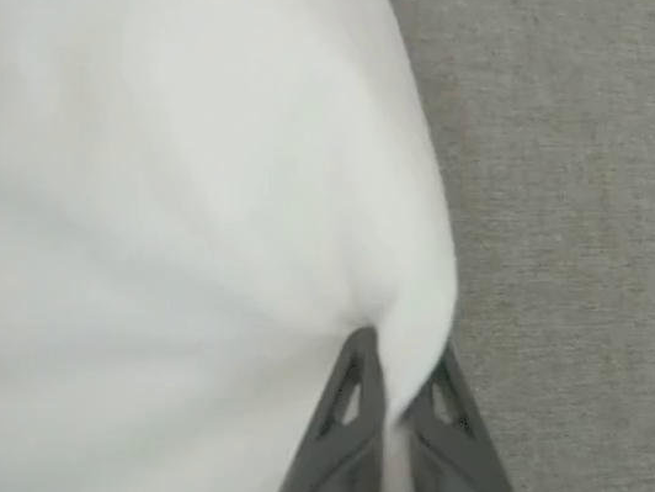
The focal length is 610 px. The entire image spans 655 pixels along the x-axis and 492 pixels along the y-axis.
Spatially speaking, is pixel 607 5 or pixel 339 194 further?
pixel 607 5

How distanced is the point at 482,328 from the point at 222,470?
80 millimetres

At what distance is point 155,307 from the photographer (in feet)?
0.467

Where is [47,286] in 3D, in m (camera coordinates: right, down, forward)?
(-0.063, 0.009, 0.144)

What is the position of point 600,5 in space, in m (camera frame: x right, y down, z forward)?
(0.096, -0.085, 0.207)

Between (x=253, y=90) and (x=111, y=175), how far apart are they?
0.039 m

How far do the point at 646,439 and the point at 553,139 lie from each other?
0.095 metres

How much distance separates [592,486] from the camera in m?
0.160

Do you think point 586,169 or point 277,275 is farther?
point 586,169

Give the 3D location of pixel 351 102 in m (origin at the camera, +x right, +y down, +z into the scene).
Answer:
(0.005, -0.030, 0.128)

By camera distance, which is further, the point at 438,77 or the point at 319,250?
the point at 438,77

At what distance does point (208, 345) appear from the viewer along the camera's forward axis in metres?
0.138

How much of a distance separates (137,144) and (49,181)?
0.021m

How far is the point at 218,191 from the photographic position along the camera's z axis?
143 mm

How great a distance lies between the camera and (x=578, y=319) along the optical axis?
0.171 metres

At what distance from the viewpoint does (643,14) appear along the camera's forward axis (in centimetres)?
20.8

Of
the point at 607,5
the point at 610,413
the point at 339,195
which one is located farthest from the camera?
the point at 607,5

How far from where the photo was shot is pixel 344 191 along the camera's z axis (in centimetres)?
12.8

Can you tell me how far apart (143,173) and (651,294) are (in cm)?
14.8

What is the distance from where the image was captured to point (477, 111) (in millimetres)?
186

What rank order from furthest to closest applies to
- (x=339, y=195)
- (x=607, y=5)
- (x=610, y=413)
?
(x=607, y=5) > (x=610, y=413) > (x=339, y=195)

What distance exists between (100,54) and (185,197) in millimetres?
40

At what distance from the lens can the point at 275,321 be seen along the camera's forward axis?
13.5 cm
